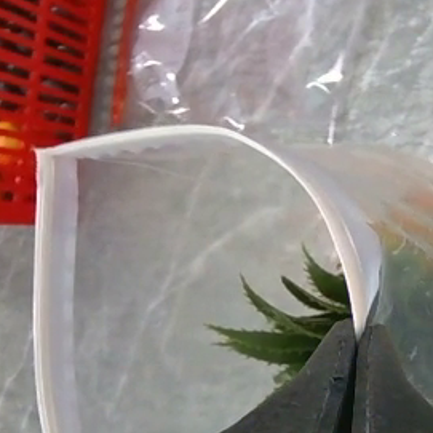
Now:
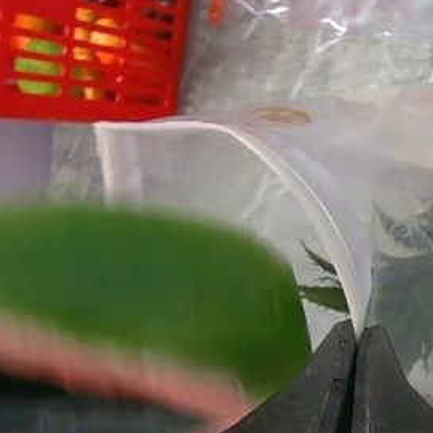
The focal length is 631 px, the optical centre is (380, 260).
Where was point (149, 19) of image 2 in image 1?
[49, 122]
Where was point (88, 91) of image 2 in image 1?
out of view
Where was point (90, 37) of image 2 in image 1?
out of view
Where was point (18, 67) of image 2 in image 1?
out of view
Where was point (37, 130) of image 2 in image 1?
out of view
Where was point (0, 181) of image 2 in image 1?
out of view
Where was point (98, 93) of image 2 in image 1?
out of view
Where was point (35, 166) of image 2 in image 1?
out of view
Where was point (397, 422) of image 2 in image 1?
on the gripper
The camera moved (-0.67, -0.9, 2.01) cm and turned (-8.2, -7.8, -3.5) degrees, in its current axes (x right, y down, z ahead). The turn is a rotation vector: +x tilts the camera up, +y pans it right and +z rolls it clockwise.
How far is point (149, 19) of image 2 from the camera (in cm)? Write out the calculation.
Same point in image 1: (49, 122)
Lens distortion: small
With the camera's turn undone = (49, 122) rotated by (8.2, 7.8, 3.5) degrees = (152, 17)
Parallax in x = 152 − 149 = 3 px, too small to triangulate
Estimated depth ≈ 52.8 cm
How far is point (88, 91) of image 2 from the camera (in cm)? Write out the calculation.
Same point in image 1: out of view, so can't triangulate
Estimated depth ≈ 50.7 cm
